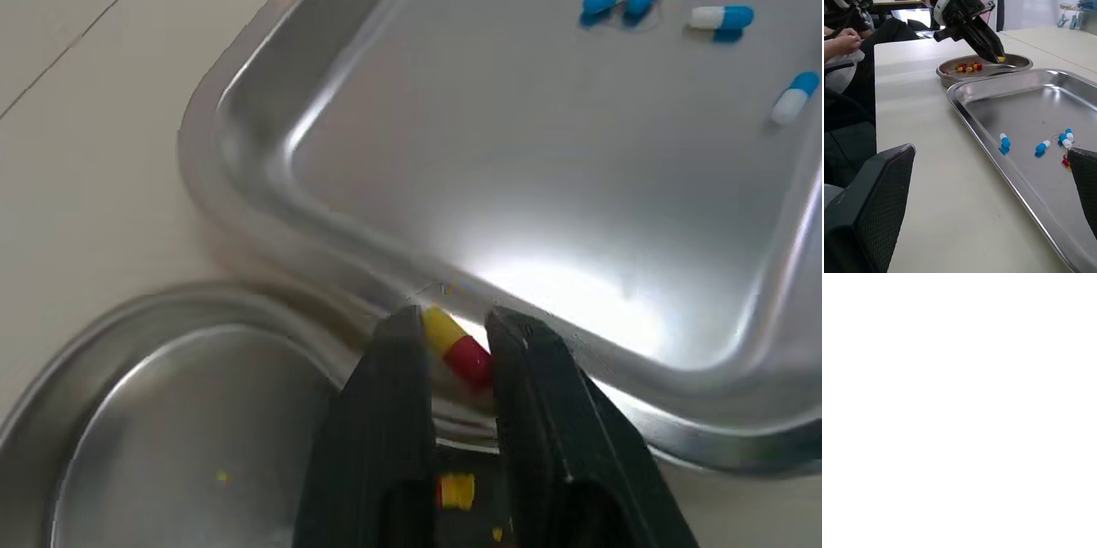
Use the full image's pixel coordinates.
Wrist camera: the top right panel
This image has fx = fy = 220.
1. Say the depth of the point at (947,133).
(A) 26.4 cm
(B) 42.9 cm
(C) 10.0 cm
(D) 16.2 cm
(A)
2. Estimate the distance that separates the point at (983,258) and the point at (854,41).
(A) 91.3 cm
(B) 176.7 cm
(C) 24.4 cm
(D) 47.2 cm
(A)
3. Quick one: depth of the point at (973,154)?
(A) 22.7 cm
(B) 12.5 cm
(A)
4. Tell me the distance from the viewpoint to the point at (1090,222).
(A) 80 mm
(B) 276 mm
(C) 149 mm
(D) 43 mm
(A)
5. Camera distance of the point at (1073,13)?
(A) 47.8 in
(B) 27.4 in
(B)
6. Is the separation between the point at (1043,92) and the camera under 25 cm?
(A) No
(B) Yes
(A)
